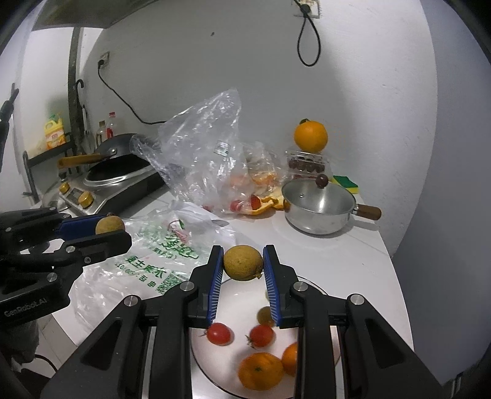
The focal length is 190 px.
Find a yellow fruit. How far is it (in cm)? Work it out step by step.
Location: (242, 262)
Opposite edges: (243, 244), (243, 281)
Apparent size = 281 − 244 = 37 px
Real size ≈ 2.2 cm
Depth = focal length × real size ÷ apparent size = 190 × 2.2 ÷ 37 = 11.3 cm
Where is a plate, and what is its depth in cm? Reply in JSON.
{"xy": [240, 312], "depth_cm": 21.1}
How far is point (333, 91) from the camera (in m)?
0.473
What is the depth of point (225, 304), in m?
0.216
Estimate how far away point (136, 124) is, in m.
0.719
